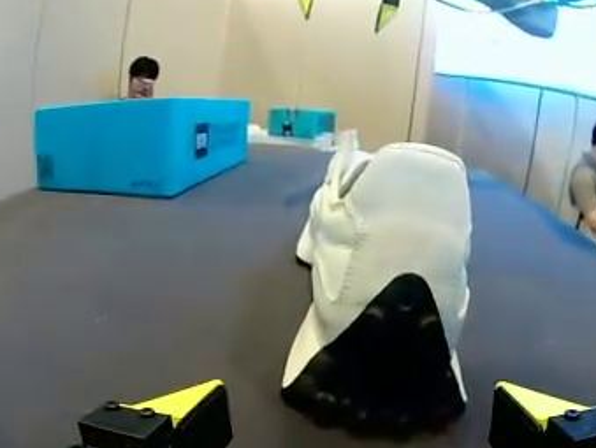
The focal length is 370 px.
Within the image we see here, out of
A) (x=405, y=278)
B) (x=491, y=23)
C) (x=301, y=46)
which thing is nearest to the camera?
(x=405, y=278)

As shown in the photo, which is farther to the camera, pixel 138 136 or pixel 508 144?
pixel 508 144

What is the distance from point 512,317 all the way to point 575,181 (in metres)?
1.854

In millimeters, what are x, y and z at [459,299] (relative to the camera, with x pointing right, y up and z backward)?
(63, -29, -133)

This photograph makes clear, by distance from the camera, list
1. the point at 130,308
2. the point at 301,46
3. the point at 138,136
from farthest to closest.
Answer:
the point at 301,46 → the point at 138,136 → the point at 130,308

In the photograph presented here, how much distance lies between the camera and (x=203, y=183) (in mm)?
614

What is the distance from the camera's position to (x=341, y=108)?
244.7cm

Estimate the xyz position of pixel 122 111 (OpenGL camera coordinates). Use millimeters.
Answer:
(-260, 163, -482)

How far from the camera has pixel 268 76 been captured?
2574 millimetres

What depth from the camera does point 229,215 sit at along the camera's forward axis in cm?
45.0

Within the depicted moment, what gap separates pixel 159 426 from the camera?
0.068m

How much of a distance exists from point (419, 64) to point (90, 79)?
2.189 m

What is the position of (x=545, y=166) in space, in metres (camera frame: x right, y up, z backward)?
(1.498, 0.386, -1.898)

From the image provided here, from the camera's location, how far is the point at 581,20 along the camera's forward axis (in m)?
1.250

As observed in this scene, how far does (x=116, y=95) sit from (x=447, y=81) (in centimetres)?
226.6

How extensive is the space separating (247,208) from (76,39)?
228.5 cm

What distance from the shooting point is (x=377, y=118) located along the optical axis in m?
2.381

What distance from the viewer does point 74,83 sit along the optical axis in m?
1.984

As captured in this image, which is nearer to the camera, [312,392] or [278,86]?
[312,392]

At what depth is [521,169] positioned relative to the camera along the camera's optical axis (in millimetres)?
2000

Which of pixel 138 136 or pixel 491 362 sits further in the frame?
pixel 138 136

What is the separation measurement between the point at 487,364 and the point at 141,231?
1.160 ft

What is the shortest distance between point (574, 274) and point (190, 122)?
550 mm
